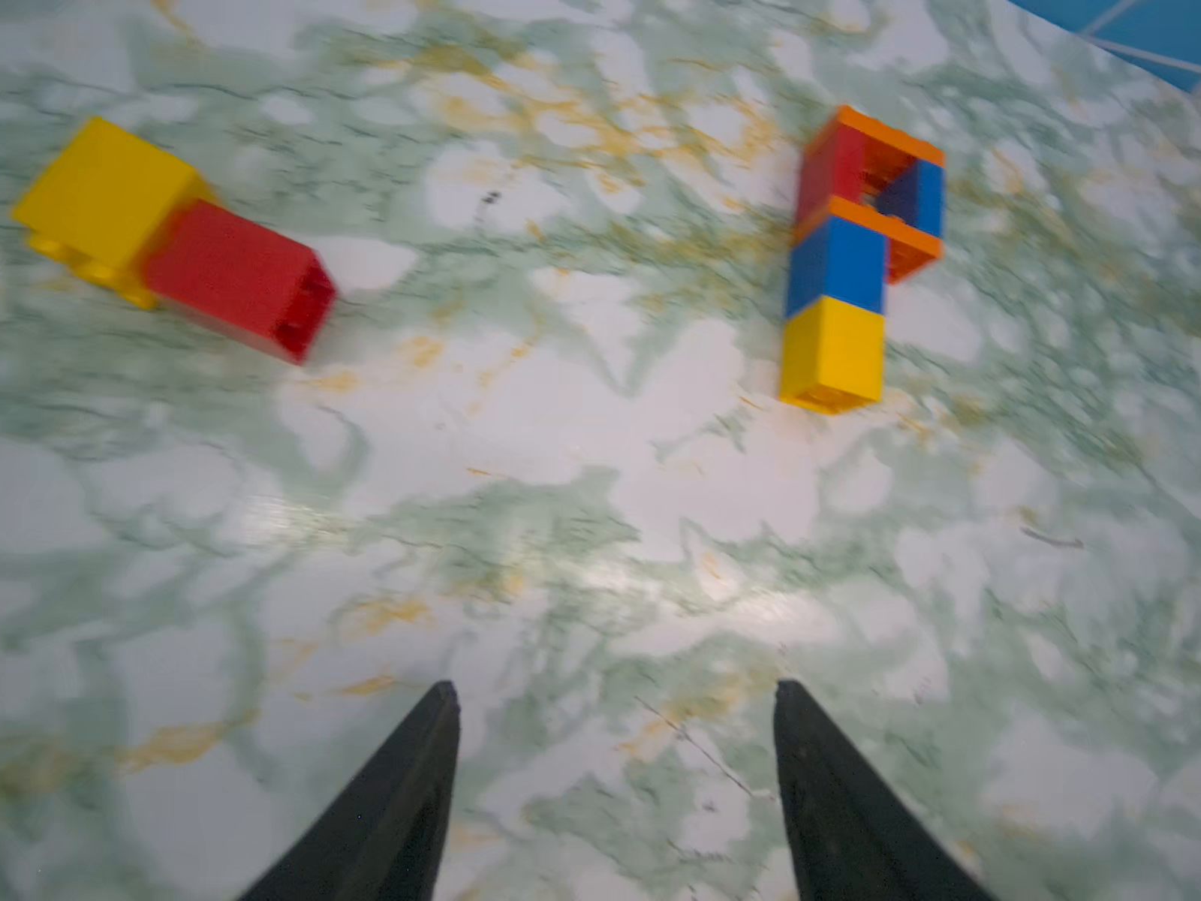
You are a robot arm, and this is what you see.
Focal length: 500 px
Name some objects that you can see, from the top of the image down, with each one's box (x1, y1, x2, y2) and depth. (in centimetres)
1. yellow toy block: [12, 119, 216, 309], 15.4 cm
2. red toy block: [794, 128, 866, 222], 23.9 cm
3. blue toy block: [874, 160, 944, 238], 24.9 cm
4. red toy block: [143, 201, 336, 364], 16.2 cm
5. blue toy block: [786, 216, 888, 320], 22.8 cm
6. yellow toy block: [779, 297, 885, 414], 21.9 cm

